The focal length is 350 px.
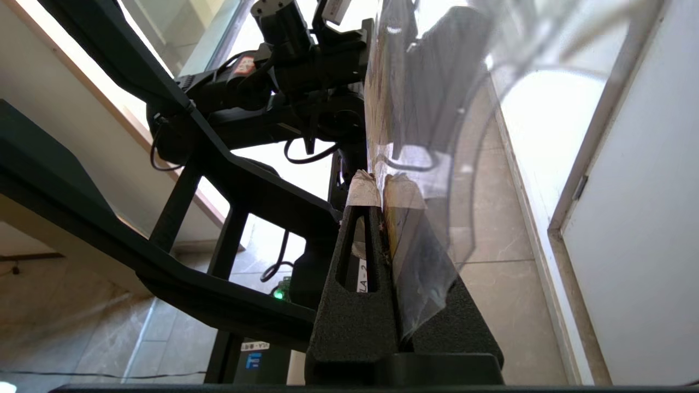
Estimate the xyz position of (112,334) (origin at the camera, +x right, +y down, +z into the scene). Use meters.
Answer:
(-0.955, 0.549, 1.386)

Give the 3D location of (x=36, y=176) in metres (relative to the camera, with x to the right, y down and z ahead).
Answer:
(-0.101, -0.006, 0.111)

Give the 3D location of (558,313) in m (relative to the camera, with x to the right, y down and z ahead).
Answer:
(0.643, 0.367, 1.095)

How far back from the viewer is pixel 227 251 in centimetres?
22.6

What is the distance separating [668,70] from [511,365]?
973mm

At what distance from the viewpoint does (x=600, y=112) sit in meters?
0.780

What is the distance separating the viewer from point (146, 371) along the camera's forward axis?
1.260 m

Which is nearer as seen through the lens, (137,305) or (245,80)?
(245,80)

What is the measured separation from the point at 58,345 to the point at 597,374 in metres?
1.906

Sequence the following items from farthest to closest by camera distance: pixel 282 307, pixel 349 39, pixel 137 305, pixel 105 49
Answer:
pixel 137 305 > pixel 349 39 > pixel 282 307 > pixel 105 49

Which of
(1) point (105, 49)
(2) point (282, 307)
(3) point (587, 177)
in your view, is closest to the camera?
(1) point (105, 49)

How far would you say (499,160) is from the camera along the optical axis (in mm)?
1685

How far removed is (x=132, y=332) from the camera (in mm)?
1372

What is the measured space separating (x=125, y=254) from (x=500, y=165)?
1726 millimetres

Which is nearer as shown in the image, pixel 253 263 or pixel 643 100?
pixel 643 100

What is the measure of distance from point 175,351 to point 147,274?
1.372 m

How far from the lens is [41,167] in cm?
11.3

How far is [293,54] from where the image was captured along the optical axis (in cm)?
40.1

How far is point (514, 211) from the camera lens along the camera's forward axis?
1523 millimetres

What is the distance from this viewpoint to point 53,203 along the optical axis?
0.114 meters

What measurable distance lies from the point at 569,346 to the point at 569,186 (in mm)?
472

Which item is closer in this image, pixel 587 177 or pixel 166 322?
pixel 587 177

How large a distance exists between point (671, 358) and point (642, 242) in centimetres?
21.2
